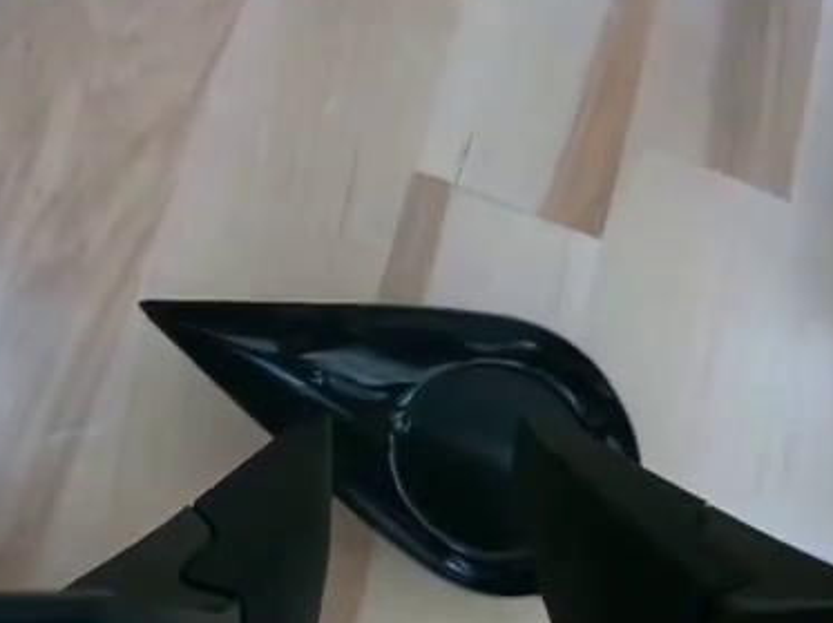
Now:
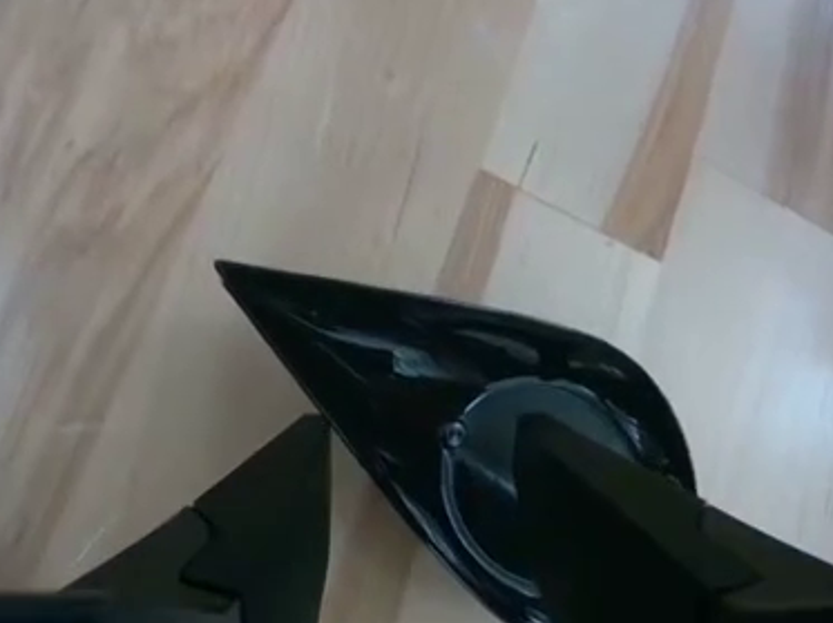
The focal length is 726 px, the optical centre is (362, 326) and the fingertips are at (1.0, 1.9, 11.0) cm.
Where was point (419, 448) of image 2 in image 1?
[365, 438]
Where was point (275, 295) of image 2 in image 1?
[207, 323]
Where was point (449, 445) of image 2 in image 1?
[395, 431]
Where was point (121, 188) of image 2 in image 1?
[86, 225]
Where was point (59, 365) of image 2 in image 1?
[44, 380]
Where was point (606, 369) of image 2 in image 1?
[544, 349]
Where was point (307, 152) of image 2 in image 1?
[251, 174]
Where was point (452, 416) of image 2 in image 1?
[396, 405]
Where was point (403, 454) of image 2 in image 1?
[347, 445]
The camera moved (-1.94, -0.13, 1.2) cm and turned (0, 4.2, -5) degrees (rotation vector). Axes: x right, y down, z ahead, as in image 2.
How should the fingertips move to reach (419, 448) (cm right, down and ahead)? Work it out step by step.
Same point in image 1: (365, 438)
Lens distortion: small
Corrected for the turn = (365, 438) rotated by (0, -4.2, 5) degrees = (302, 436)
Parallax in x = 302 - 419 = -117 px
Pixels from centre = 302 - 362 = -60 px
Depth = (focal length * move right - pixels from centre * move ahead) / parallax = (726 * (-1.94) - (-60) * 1.2) / (-117) = (-1408.44 - (-72)) / (-117) = -1336.44 / (-117) = 11.4 cm
Right of the camera = (x - centre x) * depth / focal length = (419 - 362) * 11.4 / 726 = 0.9 cm
Down from the camera = (y - centre y) * depth / focal length = (448 - 326) * 11.4 / 726 = 1.9 cm
From the fingertips = (right, down, depth) - fingertips = (0.9, 1.9, 11.4) - (1.0, 1.9, 11.0) = (-0.1, 0.0, 0.4) cm
Between the fingers? maybe
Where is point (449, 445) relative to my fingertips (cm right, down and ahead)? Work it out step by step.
Same point in image 1: (395, 431)
Lens distortion: small
Corrected for the turn = (395, 431) rotated by (0, -4.2, 5) degrees = (333, 431)
Parallax in x = 333 - 449 = -116 px
Pixels from centre = 333 - 362 = -29 px
Depth = (focal length * move right - pixels from centre * move ahead) / parallax = (726 * (-1.94) - (-29) * 1.2) / (-116) = (-1408.44 - (-34.8)) / (-116) = -1373.64 / (-116) = 11.8 cm
Right of the camera = (x - centre x) * depth / focal length = (449 - 362) * 11.8 / 726 = 1.4 cm
Down from the camera = (y - centre y) * depth / focal length = (445 - 326) * 11.8 / 726 = 1.9 cm
From the fingertips = (right, down, depth) - fingertips = (1.4, 1.9, 11.8) - (1.0, 1.9, 11.0) = (0.4, 0.0, 0.8) cm
Between the fingers? maybe
